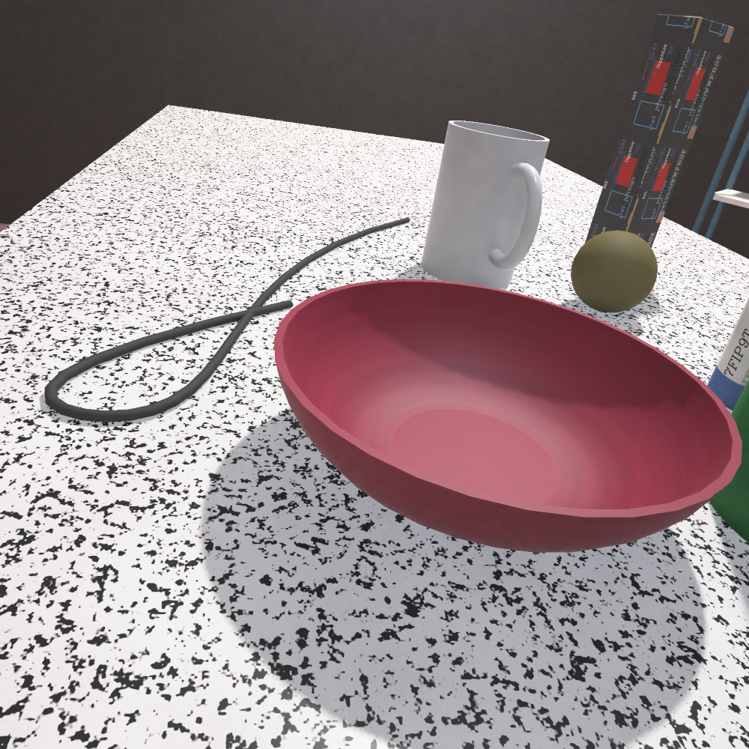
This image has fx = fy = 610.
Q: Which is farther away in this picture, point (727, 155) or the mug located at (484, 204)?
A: point (727, 155)
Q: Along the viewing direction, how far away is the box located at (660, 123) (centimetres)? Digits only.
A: 47.2
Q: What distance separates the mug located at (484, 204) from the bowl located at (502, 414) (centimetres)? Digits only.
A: 18.9
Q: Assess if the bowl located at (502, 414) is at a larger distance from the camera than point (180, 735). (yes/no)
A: Yes
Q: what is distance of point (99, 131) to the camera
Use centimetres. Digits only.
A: 284.7
